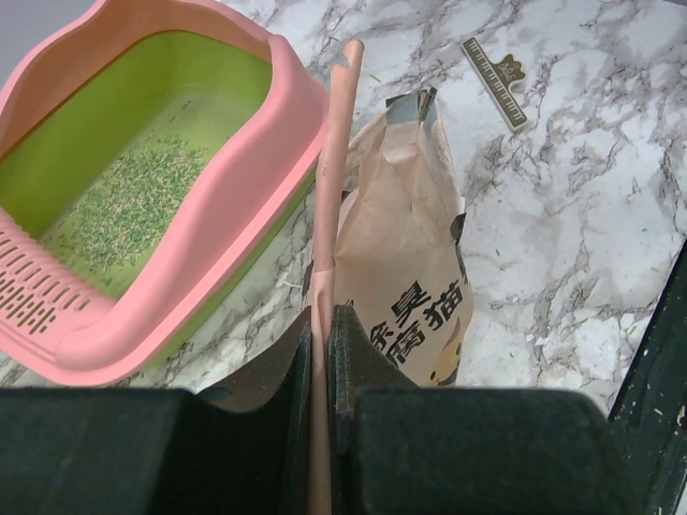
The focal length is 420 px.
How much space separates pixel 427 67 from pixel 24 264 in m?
0.482

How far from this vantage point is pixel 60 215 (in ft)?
1.572

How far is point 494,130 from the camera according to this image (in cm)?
47.9

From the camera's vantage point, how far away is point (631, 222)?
42.0 cm

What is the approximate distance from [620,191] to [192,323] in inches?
17.65

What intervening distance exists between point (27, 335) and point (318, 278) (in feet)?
1.010

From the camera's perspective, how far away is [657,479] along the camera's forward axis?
33.4 cm

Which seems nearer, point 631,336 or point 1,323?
point 1,323

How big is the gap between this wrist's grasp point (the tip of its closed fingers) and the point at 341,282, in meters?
0.024

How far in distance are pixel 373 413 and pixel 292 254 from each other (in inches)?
16.21

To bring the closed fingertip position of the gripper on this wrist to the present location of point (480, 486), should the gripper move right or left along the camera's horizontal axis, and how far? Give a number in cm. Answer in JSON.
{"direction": "right", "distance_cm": 1.6}

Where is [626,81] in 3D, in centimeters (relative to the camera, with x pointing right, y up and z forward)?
(32.9, 21.5, 49.0)

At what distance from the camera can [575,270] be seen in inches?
15.99

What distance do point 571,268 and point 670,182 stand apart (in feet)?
0.493

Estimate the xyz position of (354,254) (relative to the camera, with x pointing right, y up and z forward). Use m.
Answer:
(0.003, 0.003, 0.170)

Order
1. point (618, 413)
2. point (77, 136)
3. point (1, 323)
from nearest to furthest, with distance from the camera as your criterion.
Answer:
point (1, 323) < point (618, 413) < point (77, 136)

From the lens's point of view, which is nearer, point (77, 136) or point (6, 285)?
point (6, 285)

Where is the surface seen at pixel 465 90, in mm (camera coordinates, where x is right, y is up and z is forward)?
(142, 208, 505)

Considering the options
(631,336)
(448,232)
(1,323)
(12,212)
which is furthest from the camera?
(12,212)

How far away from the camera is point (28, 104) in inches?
15.81

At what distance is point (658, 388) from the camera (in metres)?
0.359

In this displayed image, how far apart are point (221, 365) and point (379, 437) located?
39.8 cm

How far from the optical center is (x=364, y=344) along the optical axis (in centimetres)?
10.4

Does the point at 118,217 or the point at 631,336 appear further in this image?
the point at 118,217

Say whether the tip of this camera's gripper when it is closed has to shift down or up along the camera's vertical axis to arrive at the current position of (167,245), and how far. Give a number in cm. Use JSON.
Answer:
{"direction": "up", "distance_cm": 3.2}

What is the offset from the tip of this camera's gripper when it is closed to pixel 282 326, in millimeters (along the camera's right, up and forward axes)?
(-56, -43, 261)

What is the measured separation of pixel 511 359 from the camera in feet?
1.245
